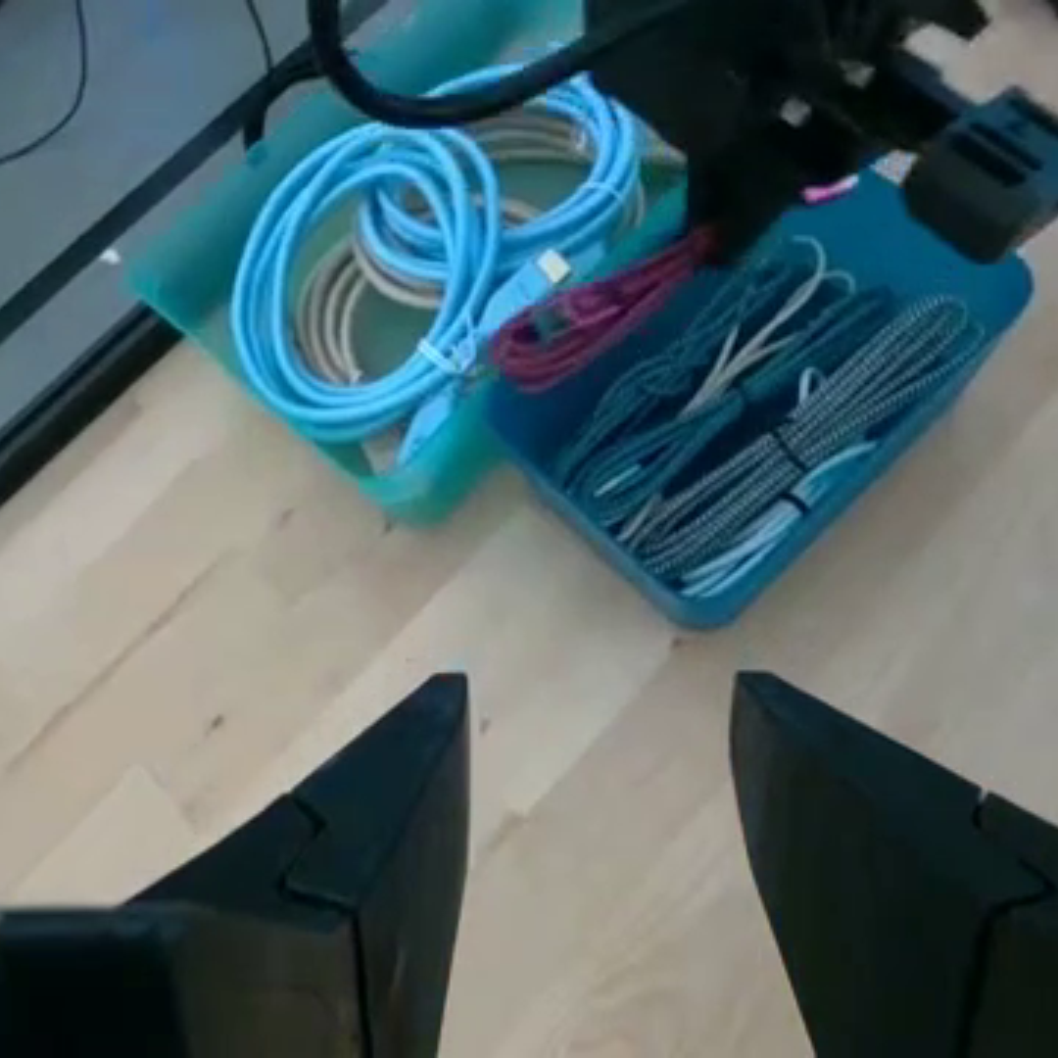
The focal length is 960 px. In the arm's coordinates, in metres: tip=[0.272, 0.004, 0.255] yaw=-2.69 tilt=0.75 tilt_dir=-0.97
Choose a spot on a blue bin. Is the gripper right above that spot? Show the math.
Blue bin: pixel (883, 248)
Spot straight below the gripper: (639, 865)
Offset right in the picture ≈ 0.118 m
Offset up in the picture ≈ 0.245 m
Picture right, in the arm's axes = (cos(yaw), sin(yaw)) = (cos(-2.69), sin(-2.69)) = (-0.900, -0.436)
Picture up, in the arm's axes = (-sin(yaw), cos(yaw)) = (0.436, -0.900)
Move = offset right × picture right + offset up × picture up = 0.118 × (-0.900, -0.436) + 0.245 × (0.436, -0.900) = (0.001, -0.272) m
Target = tip + move = (0.272, 0.004) + (0.001, -0.272) = (0.273, -0.268) m
Length of the move = √(0.001² + (-0.272)²) = 0.272 m
Lined up (within 0.02 m)? 0.272 ≥ 0.02, so no
